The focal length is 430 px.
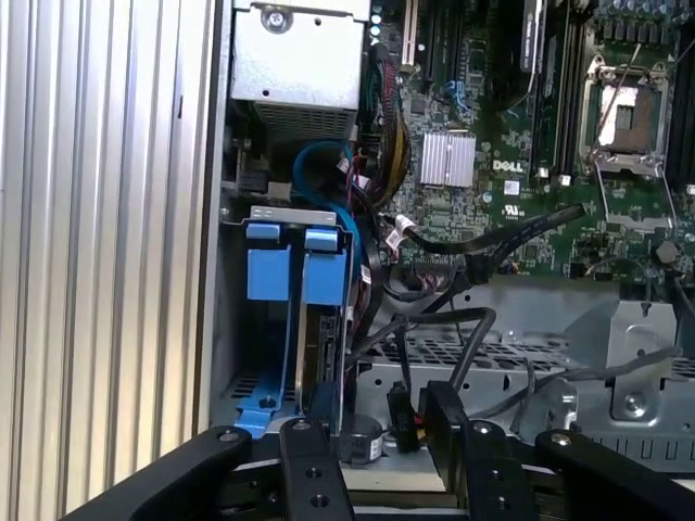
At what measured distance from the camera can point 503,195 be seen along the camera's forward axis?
36.7 centimetres

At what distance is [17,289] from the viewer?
0.361m

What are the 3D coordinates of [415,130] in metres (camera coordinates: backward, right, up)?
(-0.357, 0.056, 0.112)

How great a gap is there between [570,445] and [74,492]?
431mm

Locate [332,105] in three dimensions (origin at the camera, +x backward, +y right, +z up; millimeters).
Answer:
(-211, -8, 78)

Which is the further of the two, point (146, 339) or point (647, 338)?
point (146, 339)

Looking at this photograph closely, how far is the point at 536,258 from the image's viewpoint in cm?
37.4

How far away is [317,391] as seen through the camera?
9.13 inches

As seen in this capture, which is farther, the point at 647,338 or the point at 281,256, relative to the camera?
the point at 647,338

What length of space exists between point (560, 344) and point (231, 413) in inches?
11.56

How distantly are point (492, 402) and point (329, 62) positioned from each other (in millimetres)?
237

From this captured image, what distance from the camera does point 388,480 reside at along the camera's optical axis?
21.9 cm

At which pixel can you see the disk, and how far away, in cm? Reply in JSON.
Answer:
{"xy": [321, 345], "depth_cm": 23.1}

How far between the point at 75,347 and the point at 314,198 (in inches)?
10.08

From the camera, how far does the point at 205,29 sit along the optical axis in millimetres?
365

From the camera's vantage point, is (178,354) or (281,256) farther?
(178,354)

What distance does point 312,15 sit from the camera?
0.680 feet

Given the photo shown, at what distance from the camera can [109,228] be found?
36.4cm
